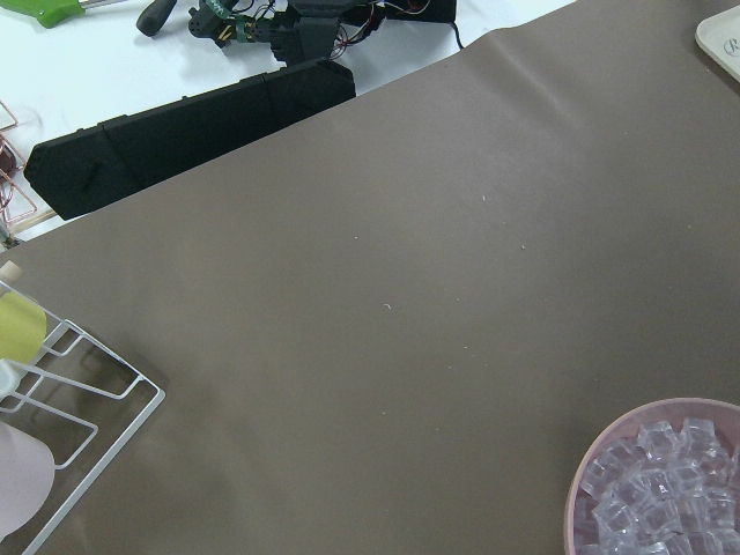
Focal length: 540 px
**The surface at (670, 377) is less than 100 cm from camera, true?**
yes

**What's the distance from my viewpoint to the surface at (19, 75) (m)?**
Roughly 0.839 m from the viewpoint.

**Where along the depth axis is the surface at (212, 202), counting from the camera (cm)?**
59.5 cm.

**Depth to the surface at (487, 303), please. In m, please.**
The surface at (487, 303) sits about 0.530 m away.

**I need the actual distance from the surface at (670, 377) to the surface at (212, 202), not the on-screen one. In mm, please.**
About 493 mm, straight-line.

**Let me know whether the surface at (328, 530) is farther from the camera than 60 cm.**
no

